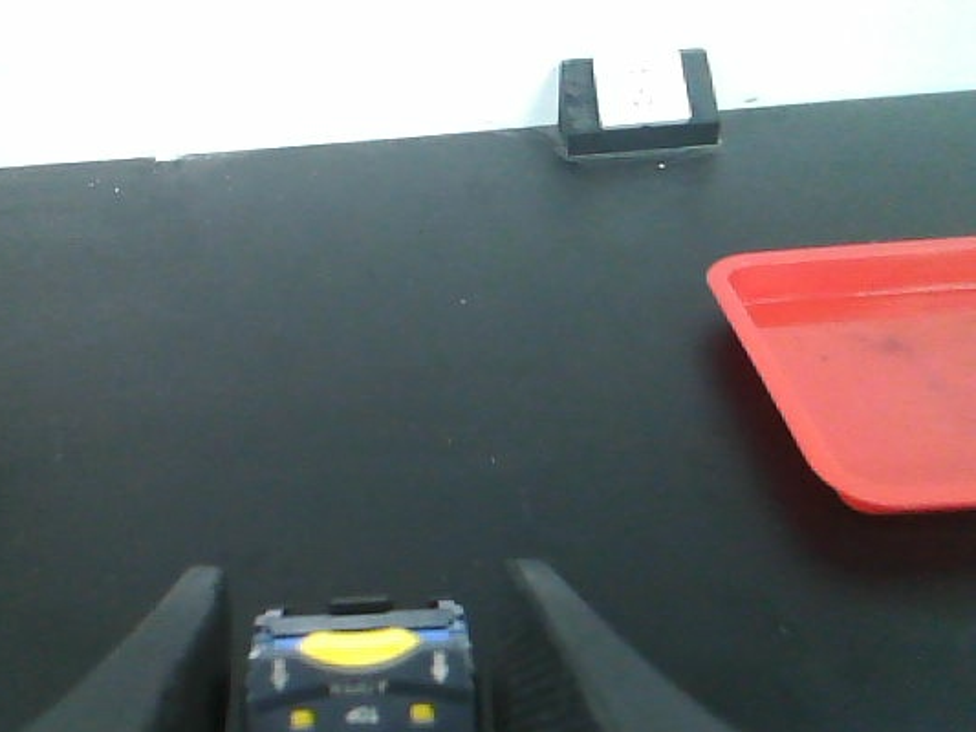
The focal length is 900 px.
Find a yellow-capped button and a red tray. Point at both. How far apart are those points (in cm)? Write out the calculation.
Yellow-capped button: pixel (379, 645), depth ≈ 11.4 cm
Red tray: pixel (856, 333), depth ≈ 62.5 cm
Gap across the image ≈ 34.1 cm
Depth gap = 62.5 - 11.4 = 51.1 cm
Distance = √(gap across the image² + depth gap²) = √(34.1² + 51.1²) = 61.4 cm
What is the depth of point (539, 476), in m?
0.546
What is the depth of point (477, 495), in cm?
53.8
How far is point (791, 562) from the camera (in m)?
0.475
